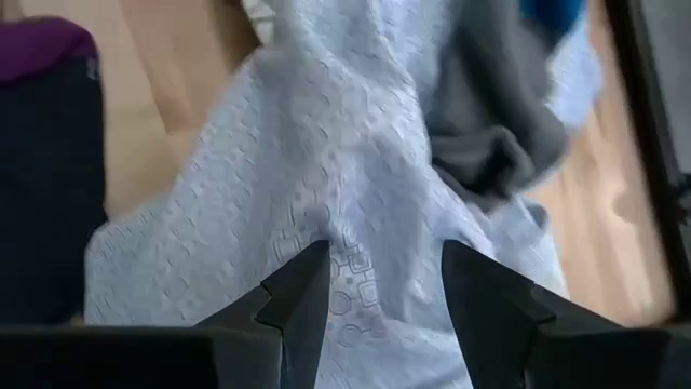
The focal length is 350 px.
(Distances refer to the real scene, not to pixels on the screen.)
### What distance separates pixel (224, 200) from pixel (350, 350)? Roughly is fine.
3 inches

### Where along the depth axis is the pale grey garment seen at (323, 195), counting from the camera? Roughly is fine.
4 inches

